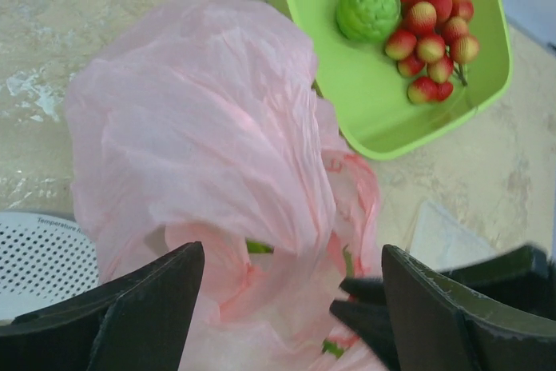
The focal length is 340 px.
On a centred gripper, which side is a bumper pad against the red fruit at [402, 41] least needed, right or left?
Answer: Left.
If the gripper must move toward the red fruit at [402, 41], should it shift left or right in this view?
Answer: Right.
